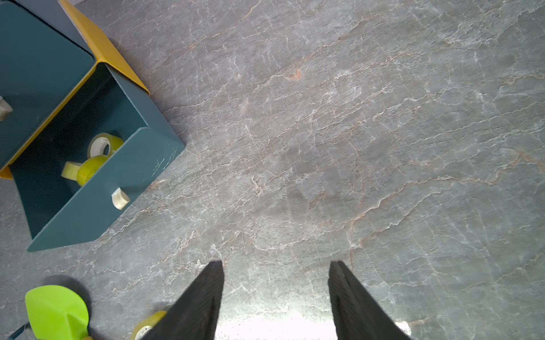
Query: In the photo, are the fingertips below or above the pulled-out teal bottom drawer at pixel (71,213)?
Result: below
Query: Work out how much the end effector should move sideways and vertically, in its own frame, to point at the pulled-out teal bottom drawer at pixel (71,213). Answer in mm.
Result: left 228 mm, down 52 mm
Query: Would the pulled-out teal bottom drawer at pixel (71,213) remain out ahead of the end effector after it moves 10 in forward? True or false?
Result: false
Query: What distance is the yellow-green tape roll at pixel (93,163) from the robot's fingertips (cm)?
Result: 27.3 cm
